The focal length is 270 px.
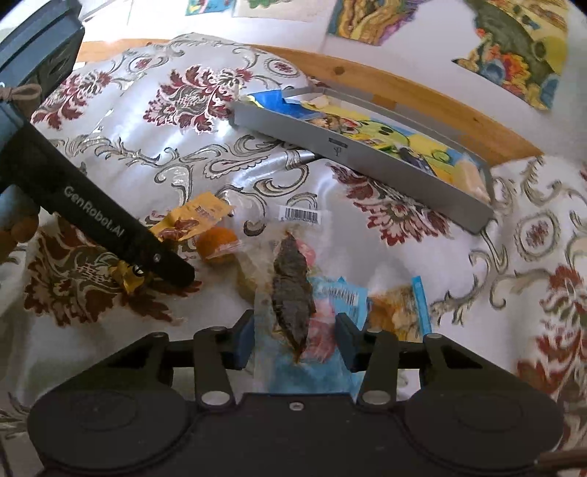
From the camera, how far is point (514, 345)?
0.150m

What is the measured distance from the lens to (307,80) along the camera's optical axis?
467mm

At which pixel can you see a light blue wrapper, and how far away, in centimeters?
(312, 371), 12.3 centimeters

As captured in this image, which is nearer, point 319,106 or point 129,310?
point 129,310

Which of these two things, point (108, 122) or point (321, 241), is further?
point (108, 122)

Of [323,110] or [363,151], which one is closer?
[363,151]

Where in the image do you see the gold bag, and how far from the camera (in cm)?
(191,220), 18.6 cm

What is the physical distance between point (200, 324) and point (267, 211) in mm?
126

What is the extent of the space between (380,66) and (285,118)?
1.182ft

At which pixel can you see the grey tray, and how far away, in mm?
(367, 158), 276 mm

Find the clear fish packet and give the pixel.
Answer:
[292,290]

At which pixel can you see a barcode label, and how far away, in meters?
[299,215], 0.248 meters

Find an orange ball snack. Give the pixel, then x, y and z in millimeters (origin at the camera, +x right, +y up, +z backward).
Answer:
[218, 244], at (-62, 7, -214)

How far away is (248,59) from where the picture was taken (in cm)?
40.9

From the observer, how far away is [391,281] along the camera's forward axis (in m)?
0.214

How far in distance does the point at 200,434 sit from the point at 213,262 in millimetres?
182

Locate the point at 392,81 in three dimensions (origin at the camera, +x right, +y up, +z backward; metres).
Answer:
(0.186, 0.333, -0.435)

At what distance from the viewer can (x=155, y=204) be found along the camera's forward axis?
259 millimetres

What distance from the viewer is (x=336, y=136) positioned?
0.283 m

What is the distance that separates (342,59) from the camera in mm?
463

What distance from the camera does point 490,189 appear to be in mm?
272

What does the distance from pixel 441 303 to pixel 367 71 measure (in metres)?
0.471

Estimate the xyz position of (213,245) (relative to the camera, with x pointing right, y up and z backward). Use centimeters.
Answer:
(-6.7, 0.6, -21.3)
